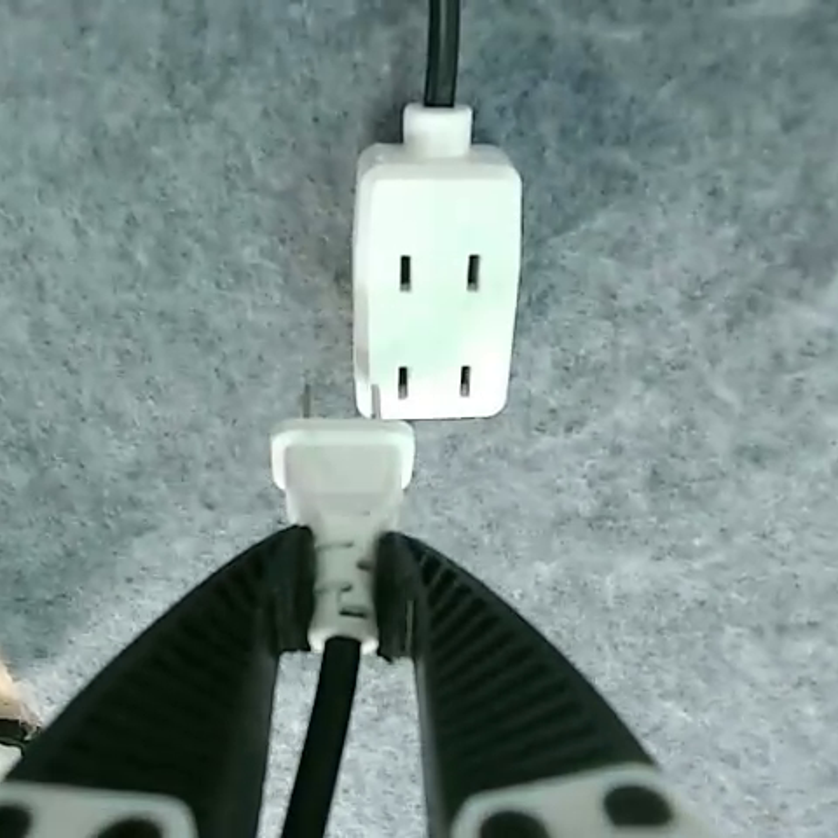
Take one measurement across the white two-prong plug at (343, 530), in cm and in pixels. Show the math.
Actual size: about 3.6 cm
Endpoints: (343, 419), (343, 636)
Size in the image = 636 - 419 = 217 px
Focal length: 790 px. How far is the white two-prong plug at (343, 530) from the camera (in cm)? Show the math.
Distance = focal length * actual size / size in the image = 790 * 3.6 / 217 = 13.1 cm
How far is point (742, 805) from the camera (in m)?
0.26
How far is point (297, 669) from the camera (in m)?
0.24
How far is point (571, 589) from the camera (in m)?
0.22
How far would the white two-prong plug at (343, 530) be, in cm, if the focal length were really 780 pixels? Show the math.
Distance = focal length * actual size / size in the image = 780 * 3.6 / 217 = 12.9 cm
